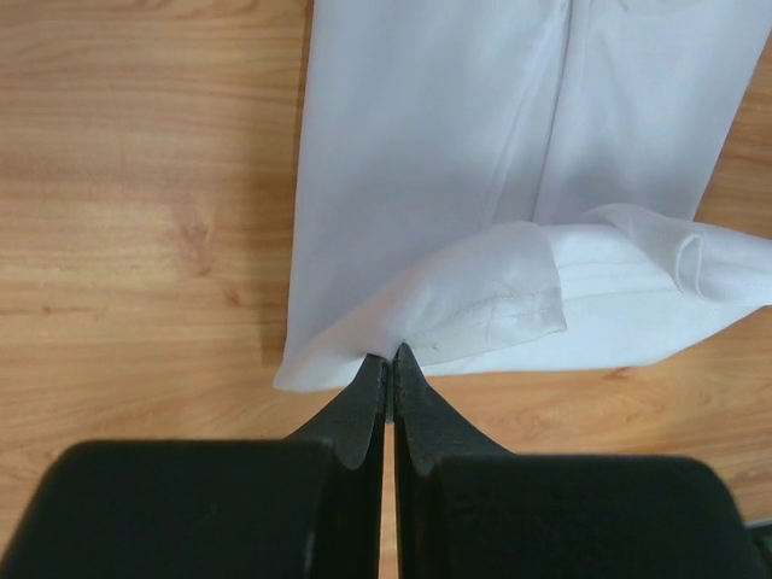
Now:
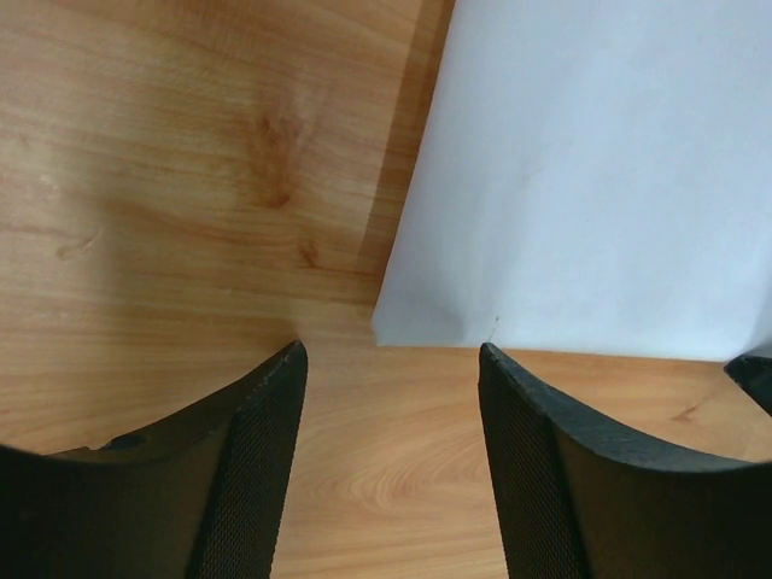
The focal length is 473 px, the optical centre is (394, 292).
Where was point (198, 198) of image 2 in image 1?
[155, 278]
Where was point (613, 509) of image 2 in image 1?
on the gripper
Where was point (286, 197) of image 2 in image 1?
[208, 268]
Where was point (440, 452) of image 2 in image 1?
hidden
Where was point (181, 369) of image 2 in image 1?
[170, 373]
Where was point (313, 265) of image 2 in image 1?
[237, 304]
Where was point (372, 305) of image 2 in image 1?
[286, 323]
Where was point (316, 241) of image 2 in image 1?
[236, 290]
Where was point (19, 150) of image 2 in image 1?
[57, 272]
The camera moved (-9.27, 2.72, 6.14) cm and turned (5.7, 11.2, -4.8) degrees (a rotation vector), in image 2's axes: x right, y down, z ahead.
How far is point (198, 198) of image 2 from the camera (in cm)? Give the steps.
In image 1: (155, 278)
Lens distortion: small
With the camera's turn undone = (155, 278) rotated by (-5.7, -11.2, 4.8) degrees = (25, 300)
Parallax in x = 25 - 198 = -173 px
Pixels from centre = 25 - 394 = -369 px
Depth = (focal length * move right - pixels from centre * move ahead) / parallax = (473 * (-9.27) - (-369) * 6.14) / (-173) = (-4384.71 - (-2265.66)) / (-173) = -2119.05 / (-173) = 12.2 cm
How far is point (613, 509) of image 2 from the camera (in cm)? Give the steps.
In image 1: it moves with the camera, so can't triangulate
Estimated depth: about 5.8 cm
